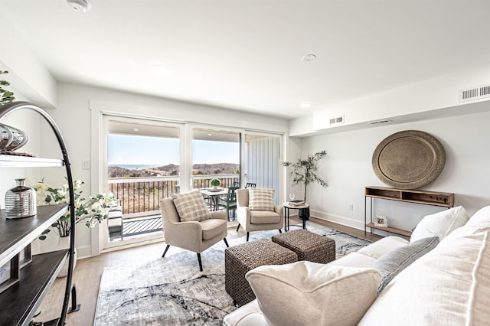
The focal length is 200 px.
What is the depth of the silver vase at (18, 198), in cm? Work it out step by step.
Edges: (20, 178), (20, 218)
Physical size ≈ 19.8 cm
Apparent size = 218 - 178 = 40 px
Distance from the camera = focal length × physical size / apparent size = 200 × 19.8 / 40 = 99.0 cm
